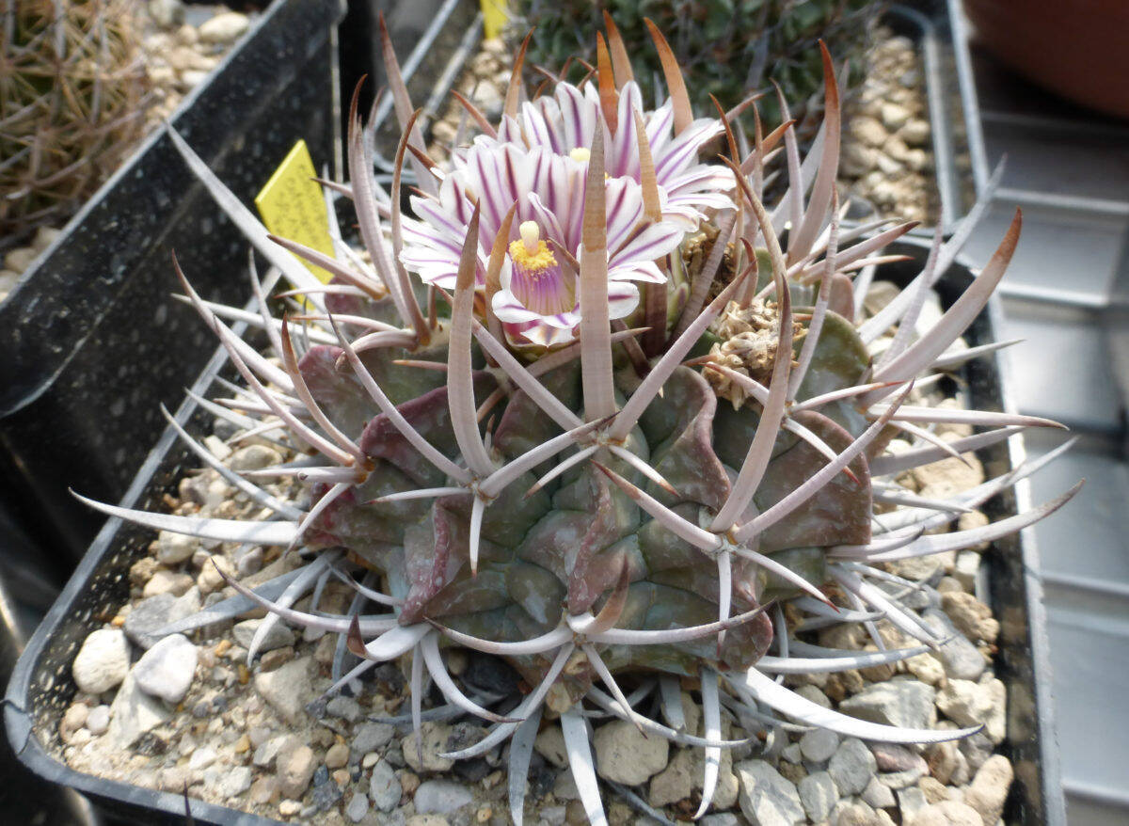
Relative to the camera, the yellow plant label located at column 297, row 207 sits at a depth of 17 cm.
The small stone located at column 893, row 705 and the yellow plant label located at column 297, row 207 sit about 10 cm from each other.
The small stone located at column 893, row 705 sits 13 cm from the camera.
